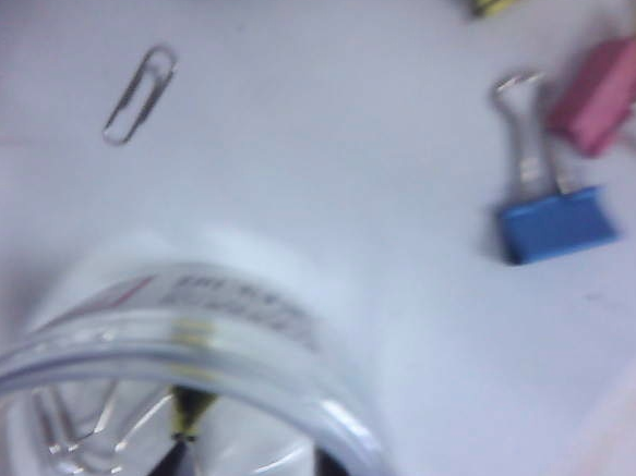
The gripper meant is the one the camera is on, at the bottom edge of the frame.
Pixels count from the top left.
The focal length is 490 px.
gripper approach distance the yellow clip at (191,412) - 3.4 centimetres
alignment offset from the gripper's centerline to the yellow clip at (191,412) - 2.2 centimetres left, 2.5 centimetres down
